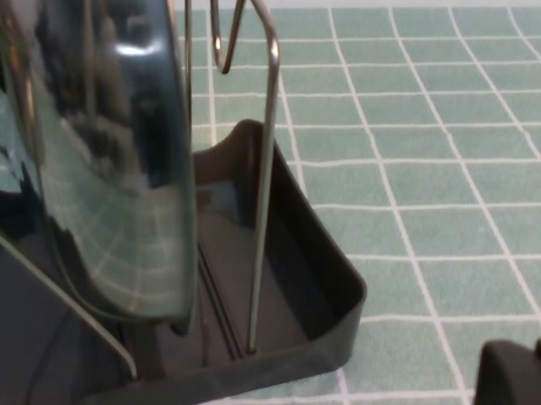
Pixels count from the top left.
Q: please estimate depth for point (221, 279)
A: 36 cm
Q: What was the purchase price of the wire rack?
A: The price of the wire rack cannot be determined from the photo.
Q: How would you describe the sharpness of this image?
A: The image is somewhat soft and slightly blurry overall.
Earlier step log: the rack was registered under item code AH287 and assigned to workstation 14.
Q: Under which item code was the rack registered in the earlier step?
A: Item code AH287.
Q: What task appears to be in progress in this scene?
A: The task may involve placing a shiny object in a wire rack or removing it, although a single image cannot confirm this.
